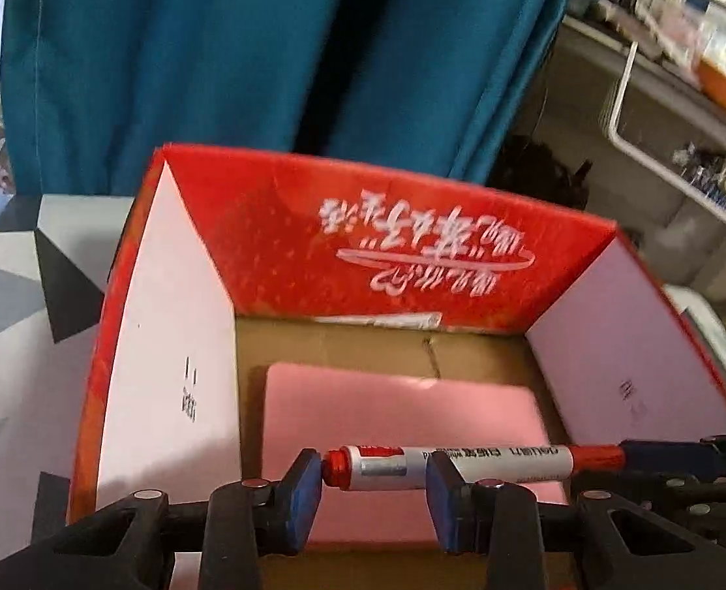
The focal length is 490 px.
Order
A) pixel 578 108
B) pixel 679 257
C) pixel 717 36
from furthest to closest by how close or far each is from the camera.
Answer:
pixel 679 257 → pixel 578 108 → pixel 717 36

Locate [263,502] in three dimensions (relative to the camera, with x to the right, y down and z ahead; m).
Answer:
(-0.021, 0.044, 0.096)

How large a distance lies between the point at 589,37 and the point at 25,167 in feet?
1.85

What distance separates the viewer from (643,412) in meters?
0.26

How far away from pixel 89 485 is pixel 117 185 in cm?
35.8

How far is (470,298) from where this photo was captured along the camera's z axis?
1.101 ft

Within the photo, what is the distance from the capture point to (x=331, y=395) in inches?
10.81

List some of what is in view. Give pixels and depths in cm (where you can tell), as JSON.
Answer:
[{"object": "teal curtain", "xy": [252, 36], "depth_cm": 30.5}, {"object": "red-capped white marker", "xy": [480, 463]}, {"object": "open red cardboard box", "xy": [381, 245], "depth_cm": 29.4}]

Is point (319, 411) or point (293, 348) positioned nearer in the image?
point (319, 411)

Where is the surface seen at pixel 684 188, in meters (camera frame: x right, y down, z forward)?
(0.362, -0.131, 0.459)

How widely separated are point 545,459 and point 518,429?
5.22 inches

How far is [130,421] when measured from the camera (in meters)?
0.14

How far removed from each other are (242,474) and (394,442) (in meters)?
0.09

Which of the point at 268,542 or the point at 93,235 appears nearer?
the point at 268,542

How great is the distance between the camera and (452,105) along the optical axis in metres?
0.40

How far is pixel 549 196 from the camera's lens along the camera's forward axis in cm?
85.5

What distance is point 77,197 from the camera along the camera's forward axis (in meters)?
0.39

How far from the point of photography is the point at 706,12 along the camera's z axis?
1.671 feet
